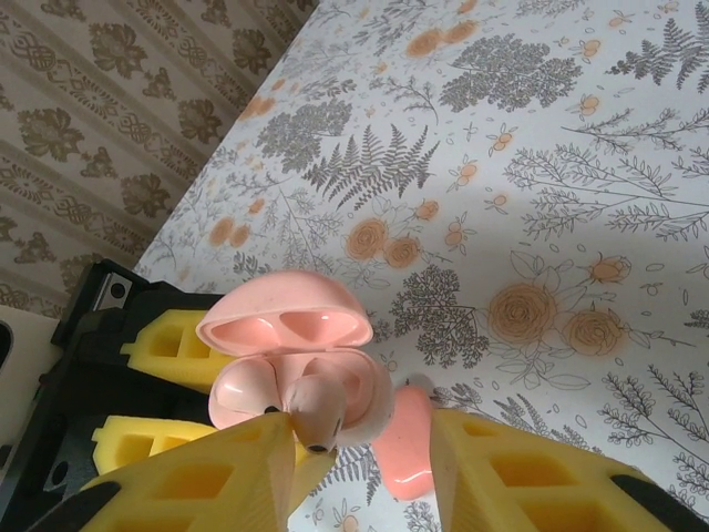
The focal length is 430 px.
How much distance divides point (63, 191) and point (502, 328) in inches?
23.26

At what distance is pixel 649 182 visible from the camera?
25.8 cm

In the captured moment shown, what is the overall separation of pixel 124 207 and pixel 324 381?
643mm

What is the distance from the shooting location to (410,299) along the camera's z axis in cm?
31.4

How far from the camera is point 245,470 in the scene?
0.066 m

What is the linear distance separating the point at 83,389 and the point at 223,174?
1.497 feet

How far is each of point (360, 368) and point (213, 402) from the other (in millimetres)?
40

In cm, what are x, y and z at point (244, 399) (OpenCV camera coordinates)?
(-2.8, 3.3, 10.7)

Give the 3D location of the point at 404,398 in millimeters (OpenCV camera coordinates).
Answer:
(28, 79, 258)

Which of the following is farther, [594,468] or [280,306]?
[280,306]

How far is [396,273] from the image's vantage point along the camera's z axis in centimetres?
33.3

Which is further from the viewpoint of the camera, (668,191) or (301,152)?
(301,152)

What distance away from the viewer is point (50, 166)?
55.8cm

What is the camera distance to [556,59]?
344 mm

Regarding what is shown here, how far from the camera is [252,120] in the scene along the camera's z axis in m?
0.601

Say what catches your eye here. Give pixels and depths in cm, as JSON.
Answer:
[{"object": "case", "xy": [285, 318], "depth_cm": 10.5}]

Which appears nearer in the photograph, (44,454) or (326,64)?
(44,454)

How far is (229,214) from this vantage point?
51.4 centimetres
